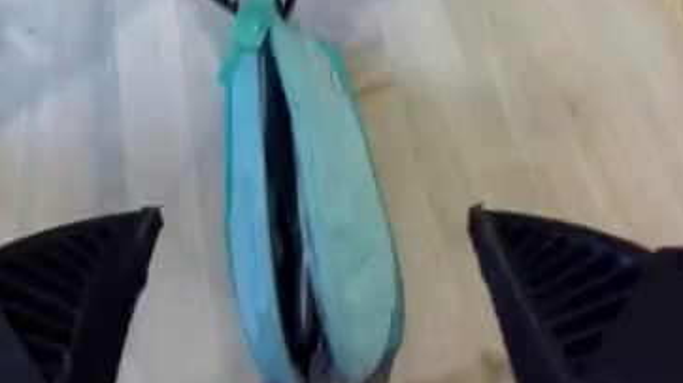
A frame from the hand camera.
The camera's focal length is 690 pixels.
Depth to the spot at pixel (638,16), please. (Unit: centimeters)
45.0
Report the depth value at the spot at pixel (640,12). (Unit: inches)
17.8
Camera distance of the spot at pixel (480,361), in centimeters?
38.1
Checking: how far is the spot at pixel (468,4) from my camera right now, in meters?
0.464
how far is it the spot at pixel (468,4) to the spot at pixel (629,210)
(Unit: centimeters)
16.9
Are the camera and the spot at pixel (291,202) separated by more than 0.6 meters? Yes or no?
no
